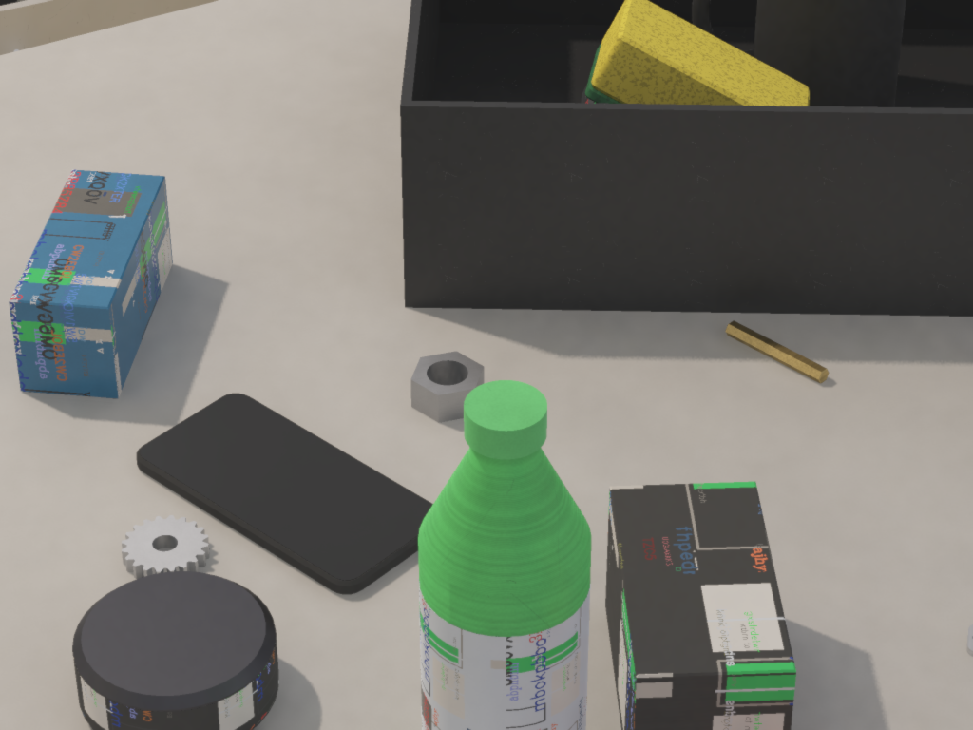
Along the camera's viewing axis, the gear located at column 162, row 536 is 1.2 m out.
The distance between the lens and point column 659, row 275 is 1.3 m.
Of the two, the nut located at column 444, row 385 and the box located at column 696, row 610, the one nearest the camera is the box.
